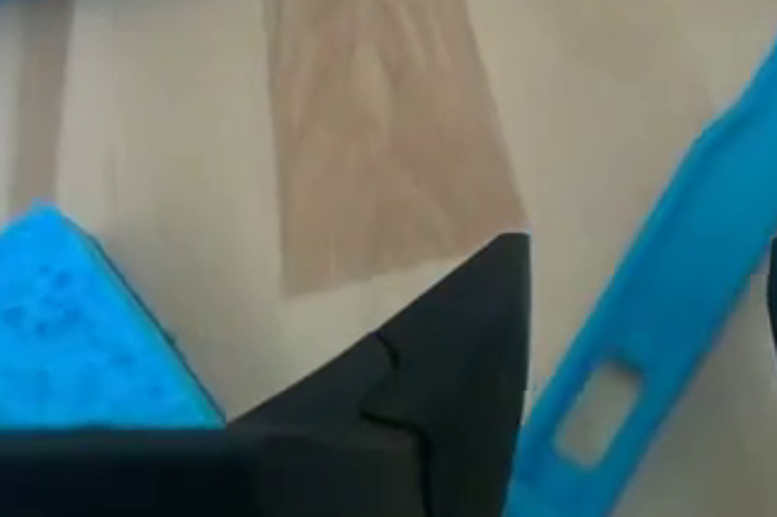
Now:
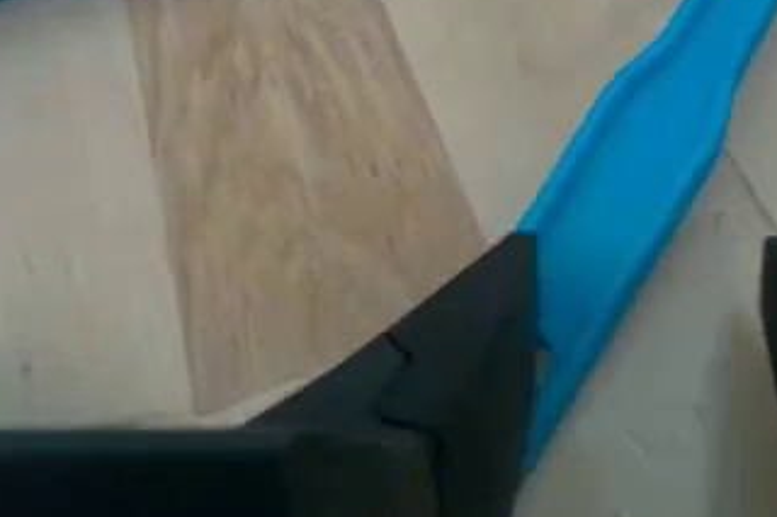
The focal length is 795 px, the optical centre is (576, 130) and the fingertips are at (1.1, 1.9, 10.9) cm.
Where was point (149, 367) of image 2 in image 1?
[254, 251]
